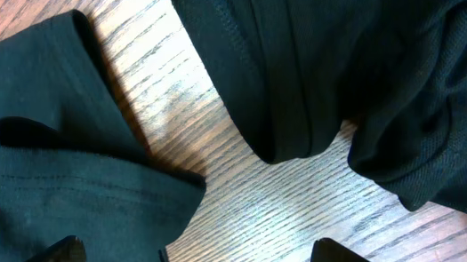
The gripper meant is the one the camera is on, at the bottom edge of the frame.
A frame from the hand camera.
What left/right and up/down correction puts the black garment @ [321, 56] dead ahead of the jaws?
Answer:
Slide 52 mm to the right and 56 mm up.
how much further does the gripper need to advance to be level with the black garment @ [321, 56]
Answer:
54 mm or so.
